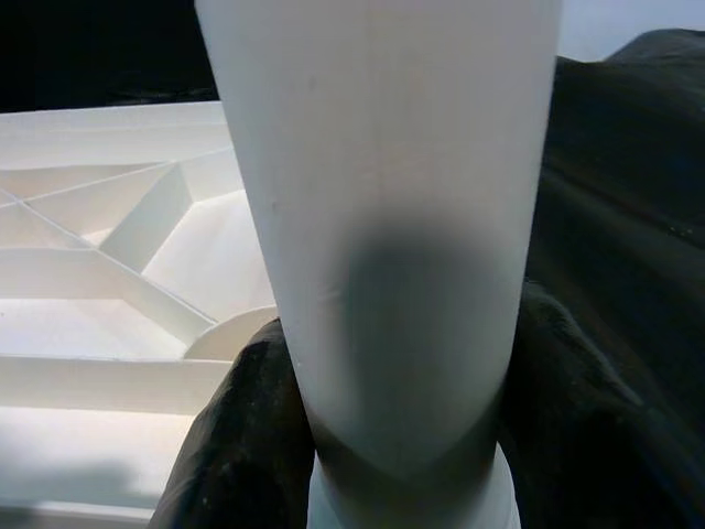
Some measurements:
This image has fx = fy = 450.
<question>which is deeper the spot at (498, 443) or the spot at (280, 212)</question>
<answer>the spot at (498, 443)</answer>
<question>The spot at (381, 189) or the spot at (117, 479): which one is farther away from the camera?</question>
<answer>the spot at (117, 479)</answer>
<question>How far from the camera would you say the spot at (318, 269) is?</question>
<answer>0.055 metres</answer>
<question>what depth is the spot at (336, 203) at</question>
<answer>0.051 metres</answer>
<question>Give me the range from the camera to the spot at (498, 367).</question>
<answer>0.063 metres</answer>
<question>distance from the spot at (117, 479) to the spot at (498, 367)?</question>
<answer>0.167 metres</answer>
